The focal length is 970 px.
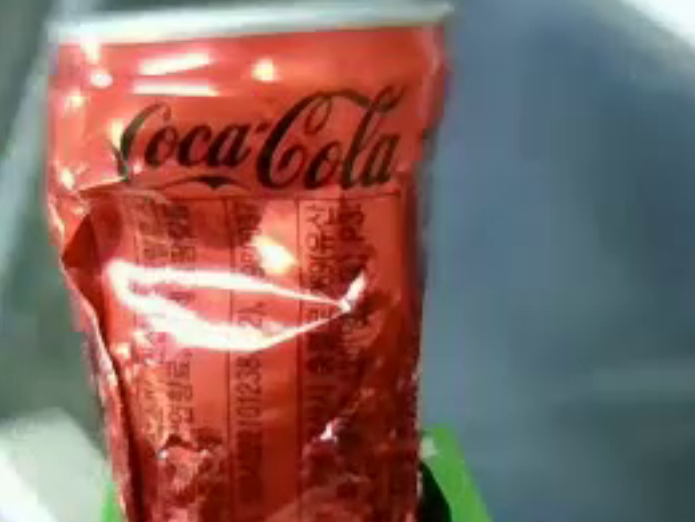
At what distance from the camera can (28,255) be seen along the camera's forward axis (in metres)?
0.266

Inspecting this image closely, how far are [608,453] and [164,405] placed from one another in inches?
7.44

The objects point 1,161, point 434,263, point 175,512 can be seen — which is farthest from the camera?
point 1,161

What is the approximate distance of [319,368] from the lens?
4.46 inches

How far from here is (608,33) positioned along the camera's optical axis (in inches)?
9.74

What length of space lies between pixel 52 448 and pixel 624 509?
176 mm

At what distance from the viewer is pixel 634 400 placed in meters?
0.264

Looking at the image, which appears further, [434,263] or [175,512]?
[434,263]

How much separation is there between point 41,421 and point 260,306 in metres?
0.215

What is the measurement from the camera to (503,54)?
0.266m

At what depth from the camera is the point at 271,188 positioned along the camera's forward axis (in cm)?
10.8

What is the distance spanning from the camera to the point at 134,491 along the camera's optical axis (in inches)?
4.70

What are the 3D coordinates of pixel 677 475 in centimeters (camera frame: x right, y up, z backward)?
(9.4, -6.0, -26.1)

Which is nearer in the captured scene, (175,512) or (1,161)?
(175,512)

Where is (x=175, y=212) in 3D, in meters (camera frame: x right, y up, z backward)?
(-0.019, 0.005, -0.108)

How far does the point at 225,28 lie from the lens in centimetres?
10.3

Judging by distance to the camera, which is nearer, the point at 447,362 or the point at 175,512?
the point at 175,512

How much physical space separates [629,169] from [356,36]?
16.5 centimetres

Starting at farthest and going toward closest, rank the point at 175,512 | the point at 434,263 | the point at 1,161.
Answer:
1. the point at 1,161
2. the point at 434,263
3. the point at 175,512

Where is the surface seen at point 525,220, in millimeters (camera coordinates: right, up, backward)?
(50, 11, -273)

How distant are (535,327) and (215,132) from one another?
7.44 inches

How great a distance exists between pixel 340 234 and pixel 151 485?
0.040m

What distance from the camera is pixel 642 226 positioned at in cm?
25.4
